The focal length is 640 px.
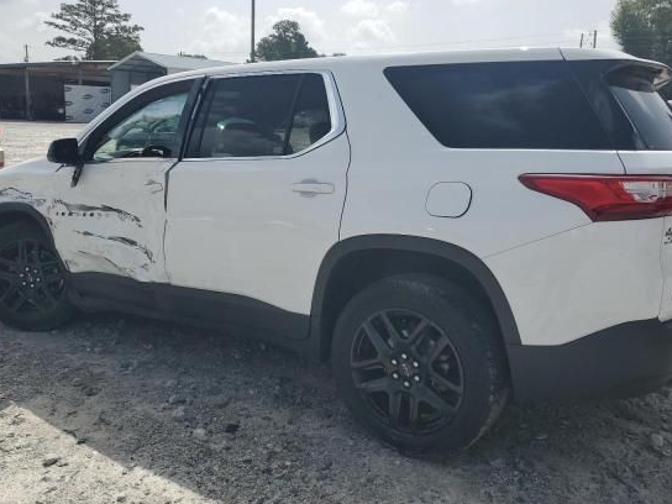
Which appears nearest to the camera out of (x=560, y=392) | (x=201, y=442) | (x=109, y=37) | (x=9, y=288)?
(x=560, y=392)

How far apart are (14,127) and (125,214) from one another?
33.9 metres

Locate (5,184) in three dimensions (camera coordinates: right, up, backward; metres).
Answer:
(-2.21, 0.45, -4.33)

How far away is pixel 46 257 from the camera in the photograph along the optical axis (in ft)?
14.2

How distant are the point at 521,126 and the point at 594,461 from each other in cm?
154

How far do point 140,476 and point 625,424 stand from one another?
2.34 metres

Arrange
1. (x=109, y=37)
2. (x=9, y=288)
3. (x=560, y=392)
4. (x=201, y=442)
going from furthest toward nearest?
(x=109, y=37) > (x=9, y=288) > (x=201, y=442) > (x=560, y=392)

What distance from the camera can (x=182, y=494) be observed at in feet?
8.74

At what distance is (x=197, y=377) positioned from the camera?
376 cm

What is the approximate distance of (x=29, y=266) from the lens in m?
4.38

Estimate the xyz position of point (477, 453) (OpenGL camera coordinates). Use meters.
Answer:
(0.65, -0.93, -2.94)

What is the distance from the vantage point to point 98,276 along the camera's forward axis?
4.00 metres

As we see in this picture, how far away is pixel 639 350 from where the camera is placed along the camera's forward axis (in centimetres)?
239

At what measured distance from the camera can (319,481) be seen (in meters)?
2.75

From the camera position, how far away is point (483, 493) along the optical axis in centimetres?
266

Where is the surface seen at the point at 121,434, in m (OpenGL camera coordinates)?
(-1.03, -0.88, -3.13)

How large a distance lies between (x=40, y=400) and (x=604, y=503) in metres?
2.83

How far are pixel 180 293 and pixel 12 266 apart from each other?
157 centimetres

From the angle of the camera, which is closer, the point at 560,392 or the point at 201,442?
the point at 560,392

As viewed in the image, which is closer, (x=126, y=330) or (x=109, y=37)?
(x=126, y=330)

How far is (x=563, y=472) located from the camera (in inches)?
110

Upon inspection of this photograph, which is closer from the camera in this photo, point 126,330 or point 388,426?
point 388,426

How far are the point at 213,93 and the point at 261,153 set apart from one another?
569 millimetres
